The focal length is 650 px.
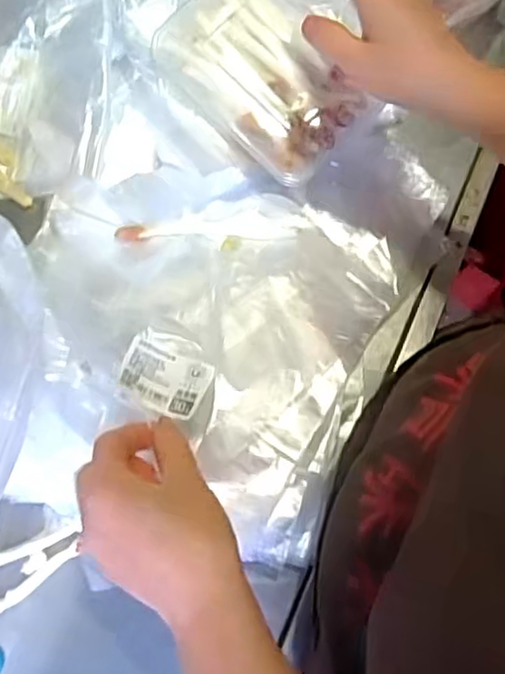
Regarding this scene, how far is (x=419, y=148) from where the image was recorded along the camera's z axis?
523 mm

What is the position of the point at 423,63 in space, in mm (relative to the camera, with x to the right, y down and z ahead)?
(101, -165, 373)

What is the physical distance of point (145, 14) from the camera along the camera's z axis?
50.7 centimetres

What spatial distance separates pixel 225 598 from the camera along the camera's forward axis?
316 mm

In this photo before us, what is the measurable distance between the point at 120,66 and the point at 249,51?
0.114 m

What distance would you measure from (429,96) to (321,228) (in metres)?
0.136

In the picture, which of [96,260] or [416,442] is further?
[96,260]

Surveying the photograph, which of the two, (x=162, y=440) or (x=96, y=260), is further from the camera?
(x=96, y=260)

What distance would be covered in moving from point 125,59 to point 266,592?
0.413 m

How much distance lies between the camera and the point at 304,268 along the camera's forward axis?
0.475 m

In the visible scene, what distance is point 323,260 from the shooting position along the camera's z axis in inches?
18.96

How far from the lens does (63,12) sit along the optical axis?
511mm

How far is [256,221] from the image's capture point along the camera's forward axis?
498 millimetres

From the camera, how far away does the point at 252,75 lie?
479 mm

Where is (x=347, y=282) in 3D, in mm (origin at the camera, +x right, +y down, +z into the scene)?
(68, -44, 478)

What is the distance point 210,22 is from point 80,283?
0.742 ft

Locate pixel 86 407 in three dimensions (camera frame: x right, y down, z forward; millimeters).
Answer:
(-105, 40, 414)

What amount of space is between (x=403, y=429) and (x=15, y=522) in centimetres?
26.7

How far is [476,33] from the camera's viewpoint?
0.555 metres

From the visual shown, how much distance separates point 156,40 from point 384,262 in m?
0.246
